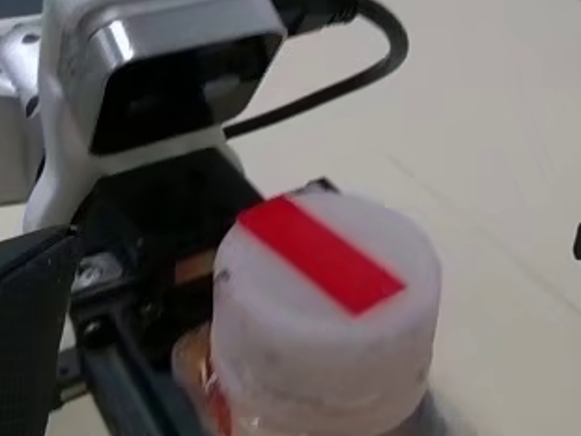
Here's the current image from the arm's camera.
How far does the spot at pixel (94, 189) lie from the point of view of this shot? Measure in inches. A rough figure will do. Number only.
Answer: 7
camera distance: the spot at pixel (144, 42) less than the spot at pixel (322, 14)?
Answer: Yes.
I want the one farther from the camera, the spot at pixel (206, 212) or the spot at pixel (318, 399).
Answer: spot at pixel (206, 212)
